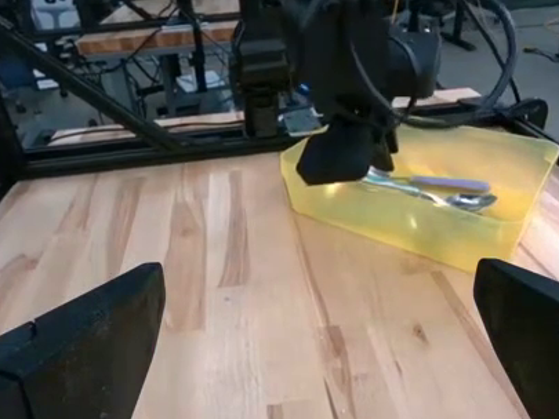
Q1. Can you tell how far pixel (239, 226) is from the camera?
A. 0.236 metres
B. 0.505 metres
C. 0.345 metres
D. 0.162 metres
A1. B. 0.505 metres

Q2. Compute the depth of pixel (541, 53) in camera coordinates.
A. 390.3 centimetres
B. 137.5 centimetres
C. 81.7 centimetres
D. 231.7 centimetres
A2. A. 390.3 centimetres

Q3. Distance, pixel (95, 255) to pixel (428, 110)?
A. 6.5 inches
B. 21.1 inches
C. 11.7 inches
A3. B. 21.1 inches

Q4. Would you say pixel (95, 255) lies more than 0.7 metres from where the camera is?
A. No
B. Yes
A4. A. No

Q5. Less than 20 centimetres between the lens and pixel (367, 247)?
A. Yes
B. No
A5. B. No

